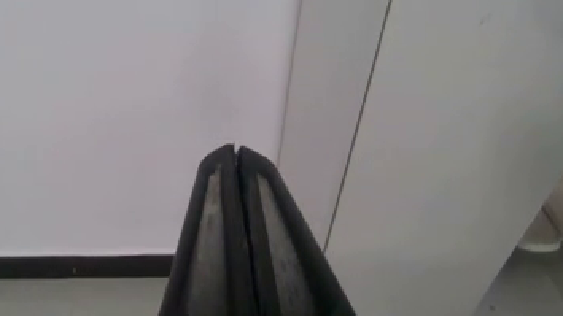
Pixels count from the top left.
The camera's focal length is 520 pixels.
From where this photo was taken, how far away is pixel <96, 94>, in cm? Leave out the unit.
83.0
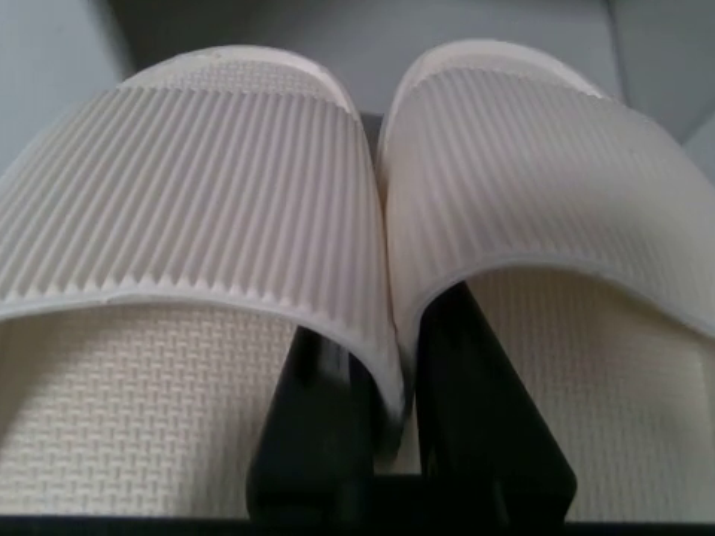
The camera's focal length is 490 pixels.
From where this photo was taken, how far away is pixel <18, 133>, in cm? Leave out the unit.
24.8
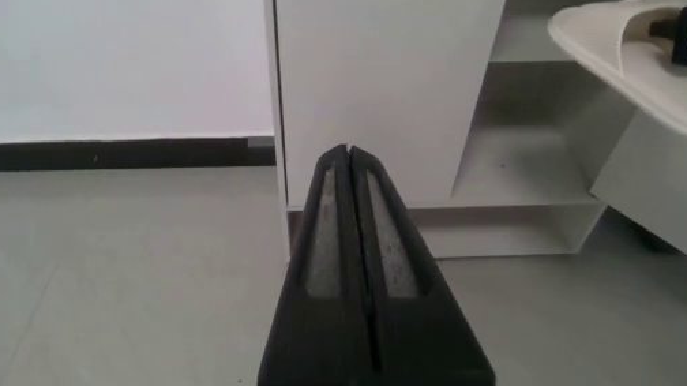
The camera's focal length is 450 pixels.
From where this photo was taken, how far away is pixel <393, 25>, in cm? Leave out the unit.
53.1
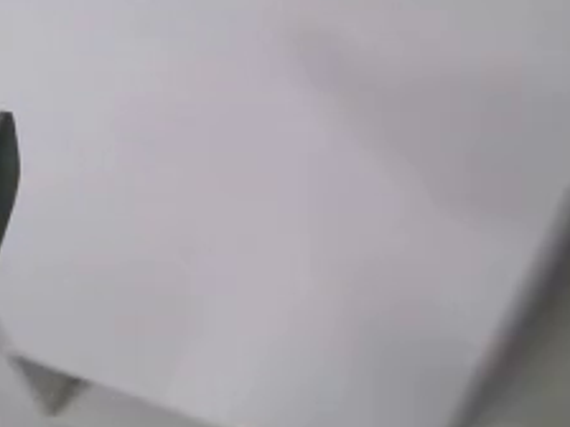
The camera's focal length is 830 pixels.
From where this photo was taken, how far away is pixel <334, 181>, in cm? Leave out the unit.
27.8
